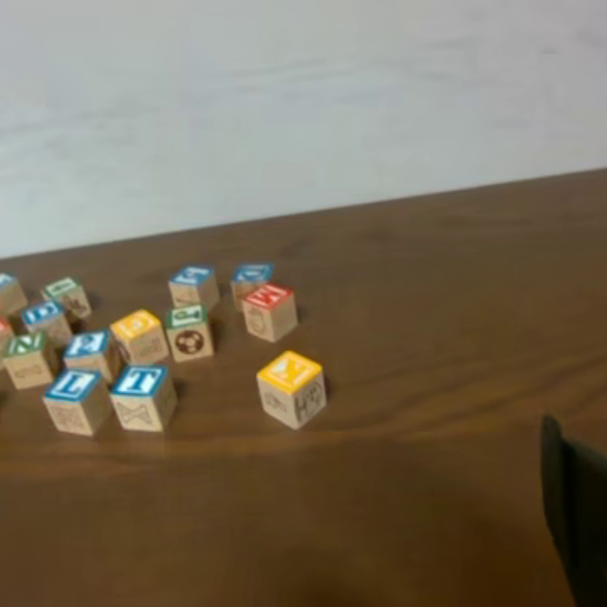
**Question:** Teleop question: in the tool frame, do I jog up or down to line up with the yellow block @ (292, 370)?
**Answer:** It's down.

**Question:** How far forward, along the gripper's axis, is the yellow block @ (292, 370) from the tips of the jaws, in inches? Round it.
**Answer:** Something like 8 inches.

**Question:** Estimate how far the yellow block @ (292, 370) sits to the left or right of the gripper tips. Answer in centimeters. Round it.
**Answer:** I'd say 2 centimeters right.

